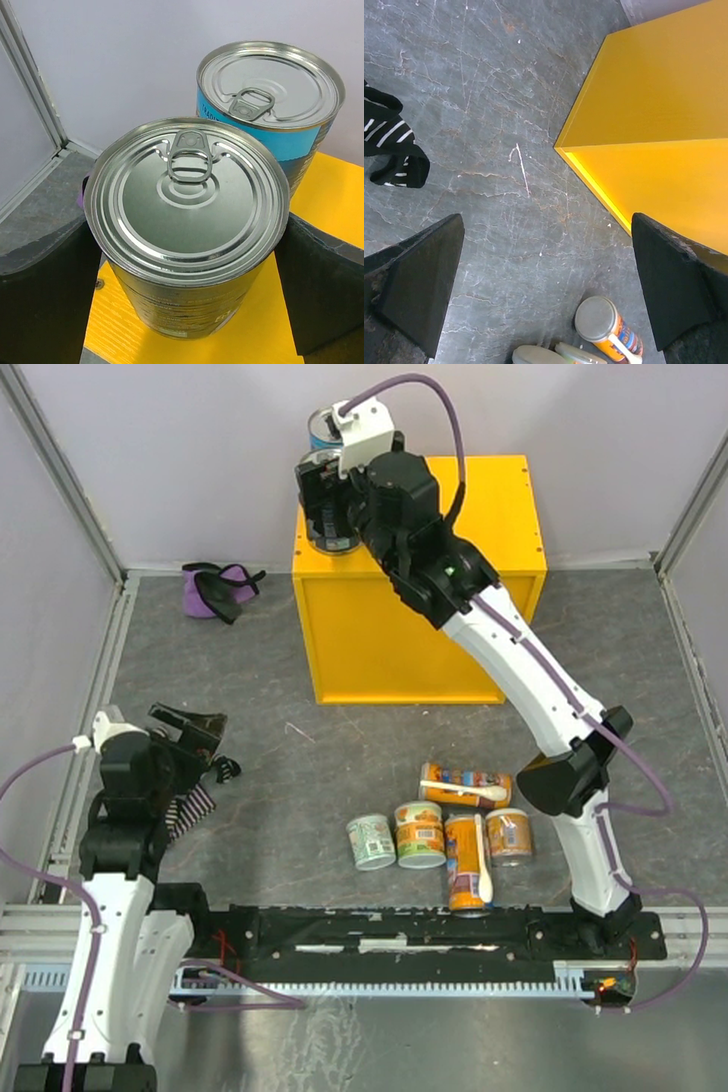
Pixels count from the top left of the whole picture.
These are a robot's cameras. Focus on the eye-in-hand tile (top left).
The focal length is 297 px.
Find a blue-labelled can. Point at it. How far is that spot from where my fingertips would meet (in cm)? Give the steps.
Where the fingertips would meet: at (188, 216), depth ≈ 14.9 cm
Blue-labelled can: at (271, 98), depth ≈ 16.7 cm
Ahead = object depth − fingertip depth = 16.7 − 14.9 = 1.8 cm
Right of the fingertips ≈ 4.7 cm
Down from the fingertips ≈ -6.4 cm
Distance = √(ahead² + right² + down²) = √(1.8² + 4.7² + (-6.4)²) = 8.1 cm
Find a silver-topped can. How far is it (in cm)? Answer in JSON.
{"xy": [188, 197], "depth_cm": 12.0}
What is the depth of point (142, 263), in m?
0.105
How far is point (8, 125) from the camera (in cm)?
64.5
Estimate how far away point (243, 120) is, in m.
0.152
